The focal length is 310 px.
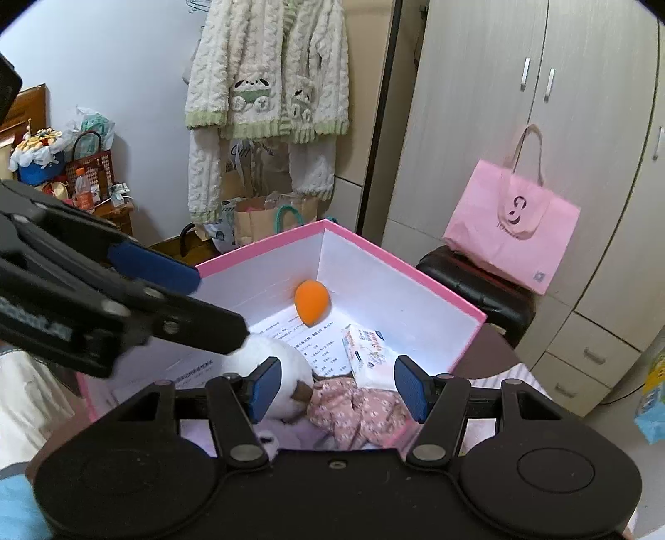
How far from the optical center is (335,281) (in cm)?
37.3

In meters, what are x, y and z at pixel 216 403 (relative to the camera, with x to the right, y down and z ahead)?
(-0.033, 0.031, 0.079)

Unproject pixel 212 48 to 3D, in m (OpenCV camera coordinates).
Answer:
(-0.340, -0.678, 0.602)

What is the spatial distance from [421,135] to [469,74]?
25.2 cm

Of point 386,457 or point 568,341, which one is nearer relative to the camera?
point 386,457

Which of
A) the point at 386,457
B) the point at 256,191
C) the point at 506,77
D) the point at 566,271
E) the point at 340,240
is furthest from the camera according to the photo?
the point at 256,191

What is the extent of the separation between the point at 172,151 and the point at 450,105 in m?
1.23

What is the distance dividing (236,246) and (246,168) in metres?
0.51

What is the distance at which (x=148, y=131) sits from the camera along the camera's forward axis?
1072mm

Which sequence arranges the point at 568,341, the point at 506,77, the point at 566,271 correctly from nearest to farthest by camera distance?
the point at 506,77, the point at 566,271, the point at 568,341

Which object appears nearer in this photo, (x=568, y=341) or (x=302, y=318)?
(x=302, y=318)

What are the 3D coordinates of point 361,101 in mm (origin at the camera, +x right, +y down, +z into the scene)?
(94, -706, 974)

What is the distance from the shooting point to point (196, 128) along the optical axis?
2.501 ft

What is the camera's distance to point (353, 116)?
1029 mm

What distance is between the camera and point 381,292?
12.95 inches

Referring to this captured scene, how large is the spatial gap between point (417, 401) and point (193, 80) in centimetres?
95.1

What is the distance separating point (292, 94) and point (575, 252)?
38.96 inches

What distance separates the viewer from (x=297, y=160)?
112.4cm

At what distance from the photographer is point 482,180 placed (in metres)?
0.72

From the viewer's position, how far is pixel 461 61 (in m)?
0.64

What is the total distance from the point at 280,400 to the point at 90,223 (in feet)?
0.60

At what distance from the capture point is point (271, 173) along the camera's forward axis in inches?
53.45

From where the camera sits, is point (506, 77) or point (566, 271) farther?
point (566, 271)
